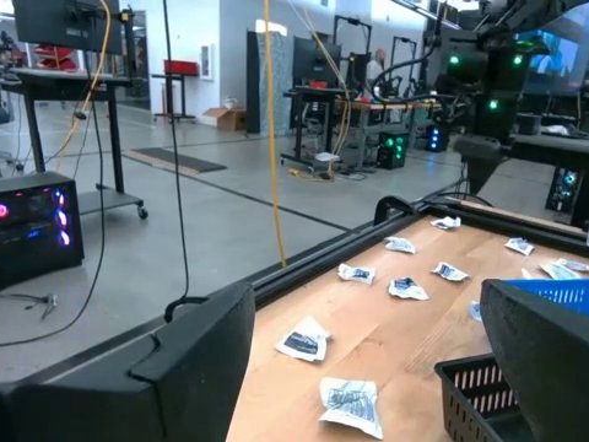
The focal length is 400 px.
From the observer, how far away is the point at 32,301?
5.611 ft

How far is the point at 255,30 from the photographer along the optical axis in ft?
16.309

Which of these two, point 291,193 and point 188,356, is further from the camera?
point 291,193

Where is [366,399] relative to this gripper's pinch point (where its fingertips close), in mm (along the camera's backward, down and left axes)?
(-196, 119, -37)

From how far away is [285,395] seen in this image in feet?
1.036

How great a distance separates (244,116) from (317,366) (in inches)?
195.44

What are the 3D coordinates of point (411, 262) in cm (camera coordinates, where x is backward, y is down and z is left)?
(-57.0, 6.0, -17.2)

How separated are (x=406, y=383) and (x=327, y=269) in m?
0.217

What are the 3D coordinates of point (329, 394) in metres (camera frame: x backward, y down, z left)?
(-0.308, 0.136, -0.028)

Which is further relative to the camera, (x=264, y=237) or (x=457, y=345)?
(x=264, y=237)

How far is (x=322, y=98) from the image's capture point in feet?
12.550

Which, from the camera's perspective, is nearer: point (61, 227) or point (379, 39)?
point (61, 227)

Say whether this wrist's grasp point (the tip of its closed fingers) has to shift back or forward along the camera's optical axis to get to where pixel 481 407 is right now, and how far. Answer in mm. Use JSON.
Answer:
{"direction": "forward", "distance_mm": 183}

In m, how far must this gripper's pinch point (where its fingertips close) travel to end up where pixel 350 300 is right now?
0.361

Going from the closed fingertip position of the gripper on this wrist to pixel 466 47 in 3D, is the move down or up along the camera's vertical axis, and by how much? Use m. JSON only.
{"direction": "up", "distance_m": 0.232}

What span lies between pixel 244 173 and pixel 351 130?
118.6cm

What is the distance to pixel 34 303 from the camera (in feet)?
5.551

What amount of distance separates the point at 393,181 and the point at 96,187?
8.008 ft

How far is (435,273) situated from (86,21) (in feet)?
7.047

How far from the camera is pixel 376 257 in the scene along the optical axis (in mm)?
582

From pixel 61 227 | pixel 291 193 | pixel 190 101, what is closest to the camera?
pixel 61 227

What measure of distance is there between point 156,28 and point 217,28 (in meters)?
0.661

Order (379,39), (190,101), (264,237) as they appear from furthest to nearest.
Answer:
(190,101), (379,39), (264,237)

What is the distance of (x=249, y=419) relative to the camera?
293 mm

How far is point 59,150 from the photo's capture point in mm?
3293

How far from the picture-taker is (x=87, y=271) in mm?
1949

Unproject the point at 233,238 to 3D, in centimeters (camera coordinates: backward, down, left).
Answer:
(-233.5, 10.3, 34.5)
